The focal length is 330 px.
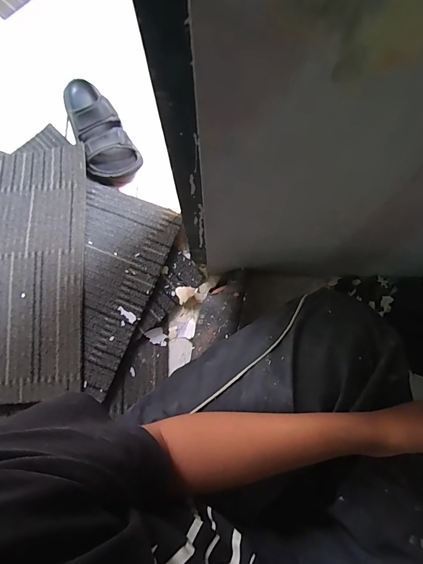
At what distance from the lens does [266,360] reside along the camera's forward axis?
0.428 meters

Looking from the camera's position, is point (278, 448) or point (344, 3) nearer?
point (344, 3)

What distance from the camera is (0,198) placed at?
66.4 centimetres

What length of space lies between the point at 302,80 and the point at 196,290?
1.602 feet

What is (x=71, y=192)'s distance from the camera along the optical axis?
26.22 inches

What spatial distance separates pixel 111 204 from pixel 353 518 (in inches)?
25.29

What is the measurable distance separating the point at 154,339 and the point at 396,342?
0.404 m

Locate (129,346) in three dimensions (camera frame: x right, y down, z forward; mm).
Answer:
(-152, 119, 616)

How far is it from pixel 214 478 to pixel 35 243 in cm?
52.0

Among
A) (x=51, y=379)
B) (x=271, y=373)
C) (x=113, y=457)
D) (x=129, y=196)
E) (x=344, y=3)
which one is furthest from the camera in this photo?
(x=129, y=196)

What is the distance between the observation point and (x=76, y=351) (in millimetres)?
601

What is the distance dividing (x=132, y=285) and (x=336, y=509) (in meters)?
0.467

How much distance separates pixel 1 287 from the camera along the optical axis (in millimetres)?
617

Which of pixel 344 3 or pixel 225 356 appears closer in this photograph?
pixel 344 3

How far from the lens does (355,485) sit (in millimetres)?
417

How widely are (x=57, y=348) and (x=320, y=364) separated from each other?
17.78 inches

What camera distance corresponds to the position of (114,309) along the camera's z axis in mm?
619

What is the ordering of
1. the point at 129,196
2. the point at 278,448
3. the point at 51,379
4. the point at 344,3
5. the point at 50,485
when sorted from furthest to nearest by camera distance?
the point at 129,196, the point at 51,379, the point at 278,448, the point at 50,485, the point at 344,3

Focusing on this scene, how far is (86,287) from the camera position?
621 millimetres

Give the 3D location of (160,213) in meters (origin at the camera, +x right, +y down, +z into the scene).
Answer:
(-0.103, -0.136, 0.669)

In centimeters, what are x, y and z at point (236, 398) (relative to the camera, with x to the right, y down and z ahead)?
(3.3, 15.1, 43.1)

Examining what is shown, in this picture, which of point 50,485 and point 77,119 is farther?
point 77,119

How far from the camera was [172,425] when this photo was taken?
401 mm
